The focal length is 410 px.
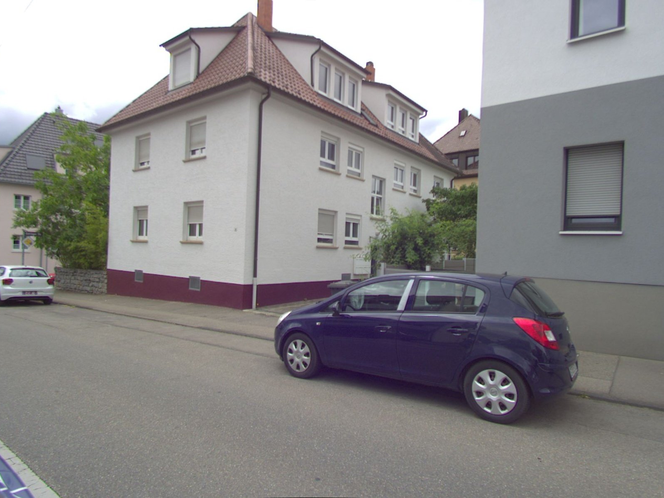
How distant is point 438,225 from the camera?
10.3 meters

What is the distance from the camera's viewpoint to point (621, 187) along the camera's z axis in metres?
7.17

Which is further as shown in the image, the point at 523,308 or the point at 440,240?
the point at 440,240

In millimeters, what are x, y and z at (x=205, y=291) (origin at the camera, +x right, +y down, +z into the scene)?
(-4284, 1413, 13836)

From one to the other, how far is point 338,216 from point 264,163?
4325 mm

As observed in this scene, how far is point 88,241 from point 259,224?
10.9m

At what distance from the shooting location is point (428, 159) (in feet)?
72.1

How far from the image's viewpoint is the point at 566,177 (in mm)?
7519

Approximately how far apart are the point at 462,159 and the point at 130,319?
2677 cm

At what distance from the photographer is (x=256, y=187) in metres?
13.0

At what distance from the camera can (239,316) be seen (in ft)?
38.2

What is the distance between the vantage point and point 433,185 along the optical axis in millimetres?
24152

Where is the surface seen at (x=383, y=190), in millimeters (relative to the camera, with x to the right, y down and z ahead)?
(2398, -2647, 19519)

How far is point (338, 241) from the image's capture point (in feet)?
54.6

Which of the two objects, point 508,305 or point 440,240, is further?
point 440,240

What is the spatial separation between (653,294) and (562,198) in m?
1.96

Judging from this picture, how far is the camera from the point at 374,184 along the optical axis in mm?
18954

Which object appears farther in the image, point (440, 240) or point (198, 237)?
point (198, 237)

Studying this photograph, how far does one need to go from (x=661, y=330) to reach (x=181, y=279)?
43.6 feet

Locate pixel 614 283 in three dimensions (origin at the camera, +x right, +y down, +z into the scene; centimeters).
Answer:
(461, 55, 699)

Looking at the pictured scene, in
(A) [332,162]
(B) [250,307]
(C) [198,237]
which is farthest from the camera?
(A) [332,162]

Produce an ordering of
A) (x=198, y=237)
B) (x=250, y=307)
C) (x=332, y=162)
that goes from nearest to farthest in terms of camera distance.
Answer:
(x=250, y=307), (x=198, y=237), (x=332, y=162)

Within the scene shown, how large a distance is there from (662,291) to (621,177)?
189cm
